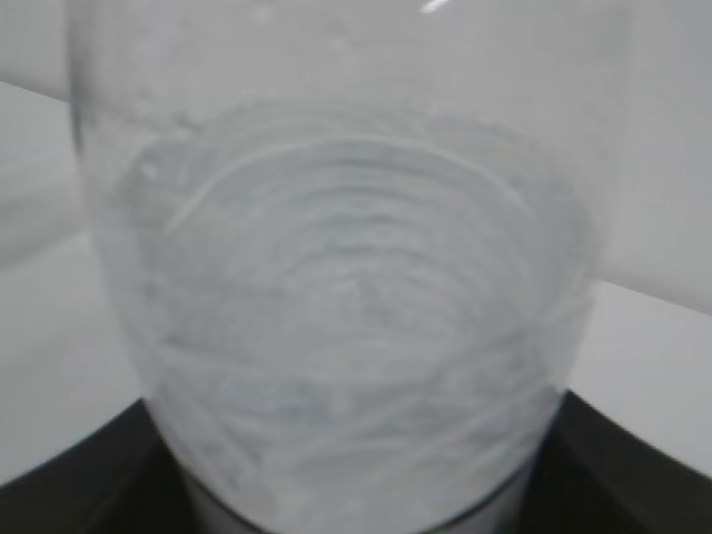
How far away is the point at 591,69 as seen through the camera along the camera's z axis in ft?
1.17

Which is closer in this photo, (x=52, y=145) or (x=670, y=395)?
(x=670, y=395)

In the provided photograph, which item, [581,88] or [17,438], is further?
[581,88]

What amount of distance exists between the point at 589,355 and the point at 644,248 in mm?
105

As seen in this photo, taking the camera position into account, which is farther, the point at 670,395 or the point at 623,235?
the point at 623,235

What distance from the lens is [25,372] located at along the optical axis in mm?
335

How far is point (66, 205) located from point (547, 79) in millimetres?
420

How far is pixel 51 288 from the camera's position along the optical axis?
40.1 centimetres

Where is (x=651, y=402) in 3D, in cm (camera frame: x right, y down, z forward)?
(17.6, 9.3, 33.0)

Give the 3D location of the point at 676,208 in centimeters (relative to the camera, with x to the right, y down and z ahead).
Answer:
(22.2, -2.7, 38.3)

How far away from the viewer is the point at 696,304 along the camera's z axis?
0.41 m

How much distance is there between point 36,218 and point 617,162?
473 mm

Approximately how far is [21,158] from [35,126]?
0.279 feet

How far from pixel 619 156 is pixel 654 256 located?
0.08m

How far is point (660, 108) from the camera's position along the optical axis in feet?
1.17

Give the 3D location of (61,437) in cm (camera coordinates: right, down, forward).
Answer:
(-16.0, 10.3, 29.7)

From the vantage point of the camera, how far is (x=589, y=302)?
40.5 cm

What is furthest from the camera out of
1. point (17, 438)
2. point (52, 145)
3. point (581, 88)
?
point (52, 145)

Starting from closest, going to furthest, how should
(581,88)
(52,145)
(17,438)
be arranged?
1. (17,438)
2. (581,88)
3. (52,145)

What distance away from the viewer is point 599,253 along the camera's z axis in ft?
1.38

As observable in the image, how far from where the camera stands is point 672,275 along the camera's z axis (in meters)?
0.41

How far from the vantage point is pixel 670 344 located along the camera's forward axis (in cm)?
37.3

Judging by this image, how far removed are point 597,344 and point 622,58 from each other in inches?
7.38
